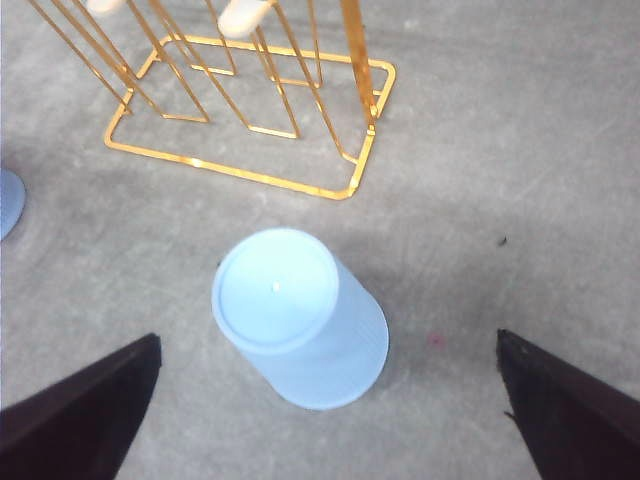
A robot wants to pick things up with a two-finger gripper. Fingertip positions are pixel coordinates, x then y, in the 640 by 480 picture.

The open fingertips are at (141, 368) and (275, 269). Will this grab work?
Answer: No

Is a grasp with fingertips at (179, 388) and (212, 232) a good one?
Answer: No

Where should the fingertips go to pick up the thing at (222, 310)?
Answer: [[241, 377], [362, 260]]

